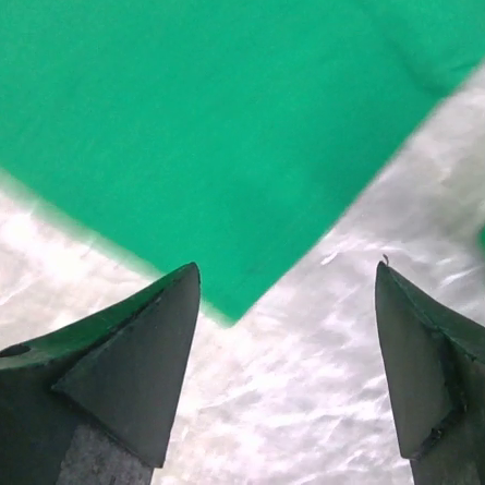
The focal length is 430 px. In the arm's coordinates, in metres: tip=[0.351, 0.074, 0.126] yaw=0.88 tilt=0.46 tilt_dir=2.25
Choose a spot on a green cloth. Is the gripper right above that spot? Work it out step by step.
Green cloth: pixel (203, 111)
Spot straight below the gripper: (275, 171)
Offset right in the image ≈ -0.038 m
Offset up in the image ≈ 0.037 m
Image right, in the arm's axes = (cos(yaw), sin(yaw)) = (cos(0.88), sin(0.88)) = (0.637, 0.771)
Image up, in the arm's axes = (-sin(yaw), cos(yaw)) = (-0.771, 0.637)
Move = offset right * image right + offset up * image up = -0.038 * (0.637, 0.771) + 0.037 * (-0.771, 0.637) = (-0.053, -0.006) m
Goal = tip + move = (0.351, 0.074) + (-0.053, -0.006) = (0.298, 0.068) m
Length of the move = sqrt((-0.053)^2 + (-0.006)^2) = 0.053 m
Lined up (within 0.02 m)? 0.053 >= 0.02, so no
